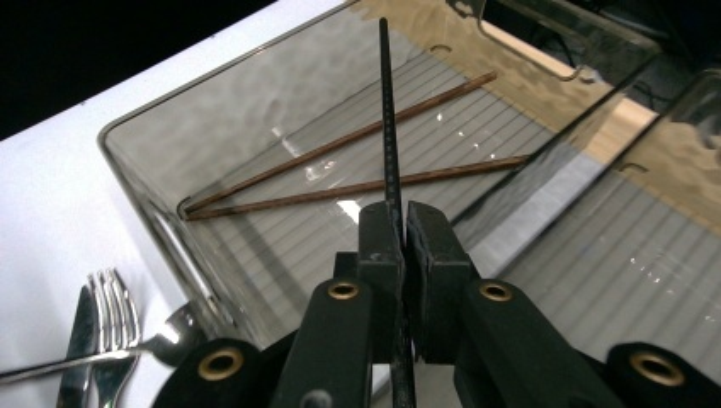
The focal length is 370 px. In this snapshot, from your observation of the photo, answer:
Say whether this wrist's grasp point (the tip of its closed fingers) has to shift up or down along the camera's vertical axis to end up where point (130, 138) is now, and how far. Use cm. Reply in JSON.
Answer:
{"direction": "up", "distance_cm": 4.2}

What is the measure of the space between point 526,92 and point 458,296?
24.8 centimetres

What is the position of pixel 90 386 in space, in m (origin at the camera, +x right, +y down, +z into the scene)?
(-0.143, 0.097, 0.195)

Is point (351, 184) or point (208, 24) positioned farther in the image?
point (208, 24)

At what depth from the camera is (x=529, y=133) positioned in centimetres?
26.4

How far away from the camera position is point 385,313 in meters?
0.075

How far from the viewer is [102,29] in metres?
0.348

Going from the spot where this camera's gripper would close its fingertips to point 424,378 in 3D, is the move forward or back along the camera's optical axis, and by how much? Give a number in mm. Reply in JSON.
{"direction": "forward", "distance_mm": 74}

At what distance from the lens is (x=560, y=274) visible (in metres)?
0.211

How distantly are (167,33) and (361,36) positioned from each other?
0.235 metres

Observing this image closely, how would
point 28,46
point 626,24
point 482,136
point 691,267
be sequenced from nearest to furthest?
point 691,267 → point 482,136 → point 28,46 → point 626,24

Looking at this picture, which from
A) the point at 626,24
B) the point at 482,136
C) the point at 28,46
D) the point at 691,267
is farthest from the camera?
the point at 626,24

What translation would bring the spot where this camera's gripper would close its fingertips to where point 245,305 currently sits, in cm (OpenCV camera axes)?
(-7.5, 5.2, 10.0)

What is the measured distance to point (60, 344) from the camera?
8.24 inches

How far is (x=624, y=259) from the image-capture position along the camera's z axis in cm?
21.3

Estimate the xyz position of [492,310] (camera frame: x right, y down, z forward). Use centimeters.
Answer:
(2.3, 1.8, 6.3)

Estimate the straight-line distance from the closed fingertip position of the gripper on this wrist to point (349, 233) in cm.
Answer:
12.1

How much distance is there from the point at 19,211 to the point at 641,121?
1.460ft

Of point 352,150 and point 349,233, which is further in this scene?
point 352,150

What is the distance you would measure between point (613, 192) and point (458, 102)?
122 millimetres

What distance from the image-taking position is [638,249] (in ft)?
0.708

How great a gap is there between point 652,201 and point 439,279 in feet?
0.763

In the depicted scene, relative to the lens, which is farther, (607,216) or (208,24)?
(208,24)

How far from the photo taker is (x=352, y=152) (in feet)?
0.868

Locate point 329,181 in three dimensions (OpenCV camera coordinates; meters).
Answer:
(-0.021, -0.016, 0.253)

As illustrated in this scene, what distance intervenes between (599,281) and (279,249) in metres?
0.187

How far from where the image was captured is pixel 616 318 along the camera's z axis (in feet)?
0.645
